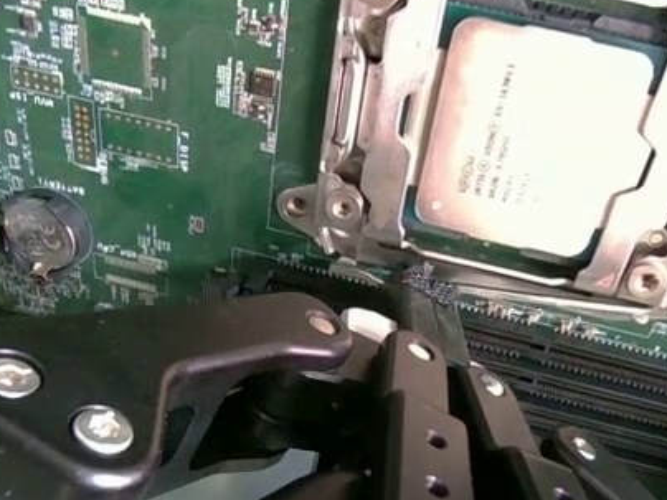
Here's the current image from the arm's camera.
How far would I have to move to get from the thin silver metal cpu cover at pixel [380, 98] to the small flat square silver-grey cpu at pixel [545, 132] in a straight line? 1.3 inches
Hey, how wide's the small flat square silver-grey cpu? 1.7 inches
